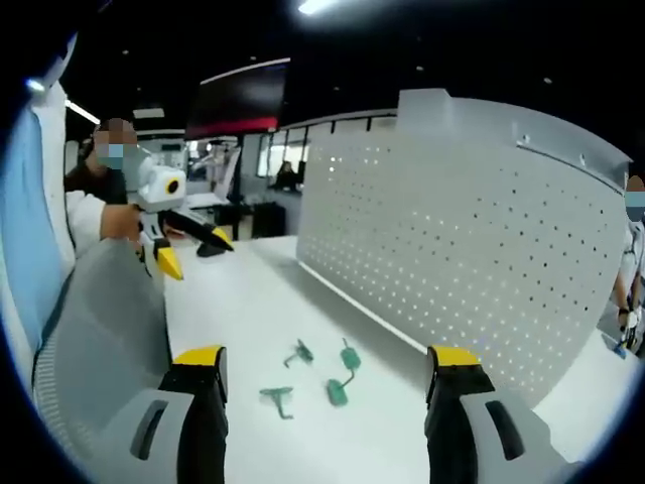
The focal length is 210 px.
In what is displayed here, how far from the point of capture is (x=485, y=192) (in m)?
0.232

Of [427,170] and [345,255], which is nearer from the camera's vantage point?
[427,170]

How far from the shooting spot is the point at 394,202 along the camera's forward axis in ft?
1.184

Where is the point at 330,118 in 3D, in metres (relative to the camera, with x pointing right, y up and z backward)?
(0.082, 2.915, -4.115)

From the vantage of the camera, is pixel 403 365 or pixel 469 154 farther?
pixel 403 365

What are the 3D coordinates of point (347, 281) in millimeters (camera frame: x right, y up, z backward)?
(47, -73, -477)

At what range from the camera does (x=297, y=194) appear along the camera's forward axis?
8.675 feet

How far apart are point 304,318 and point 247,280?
187 mm

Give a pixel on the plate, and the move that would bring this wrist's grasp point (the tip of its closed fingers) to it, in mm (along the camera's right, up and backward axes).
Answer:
[464, 253], offset (194, 49, -143)

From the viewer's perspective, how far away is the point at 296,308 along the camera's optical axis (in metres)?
0.426

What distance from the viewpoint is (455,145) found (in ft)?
0.836

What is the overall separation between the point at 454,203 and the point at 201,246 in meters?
0.645

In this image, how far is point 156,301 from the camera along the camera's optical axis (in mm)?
314

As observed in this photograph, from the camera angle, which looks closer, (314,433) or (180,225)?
(314,433)

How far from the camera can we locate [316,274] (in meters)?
0.583

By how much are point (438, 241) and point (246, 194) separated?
5120 millimetres

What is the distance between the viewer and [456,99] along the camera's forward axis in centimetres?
190.1

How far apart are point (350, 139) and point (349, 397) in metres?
0.476
